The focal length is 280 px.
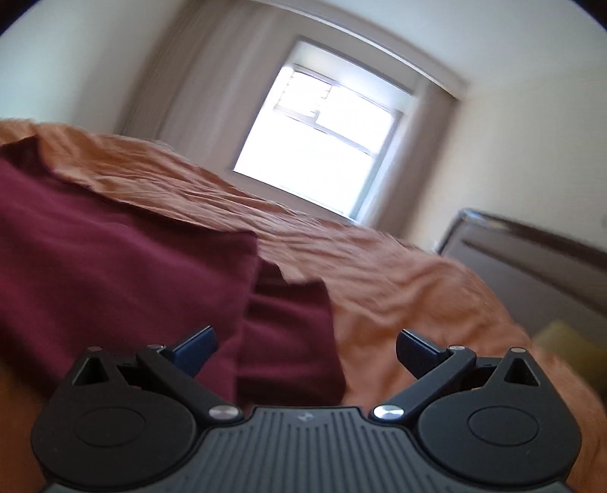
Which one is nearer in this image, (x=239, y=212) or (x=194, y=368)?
(x=194, y=368)

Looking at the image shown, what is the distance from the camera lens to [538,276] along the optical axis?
95.4 centimetres

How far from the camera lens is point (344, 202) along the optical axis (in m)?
3.17

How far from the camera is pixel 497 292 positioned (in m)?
1.16

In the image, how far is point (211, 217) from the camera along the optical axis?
17.92 inches

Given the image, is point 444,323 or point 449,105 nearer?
point 444,323

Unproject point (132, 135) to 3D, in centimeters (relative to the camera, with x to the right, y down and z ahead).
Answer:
(-177.9, -129.8, 226.7)

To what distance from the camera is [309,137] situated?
9.650 ft

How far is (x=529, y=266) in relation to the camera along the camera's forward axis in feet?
3.38

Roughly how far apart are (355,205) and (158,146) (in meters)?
2.68

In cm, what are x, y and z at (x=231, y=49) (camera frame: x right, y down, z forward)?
(-75.5, -214.0, 215.8)

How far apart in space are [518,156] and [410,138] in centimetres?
131.5

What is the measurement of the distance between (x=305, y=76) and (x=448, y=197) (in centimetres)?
216.8

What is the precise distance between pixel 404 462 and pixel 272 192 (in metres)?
2.77

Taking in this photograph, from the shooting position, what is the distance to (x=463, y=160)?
2.12 metres

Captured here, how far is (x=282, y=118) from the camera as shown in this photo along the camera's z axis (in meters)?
2.84

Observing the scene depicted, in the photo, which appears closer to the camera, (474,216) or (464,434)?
(464,434)
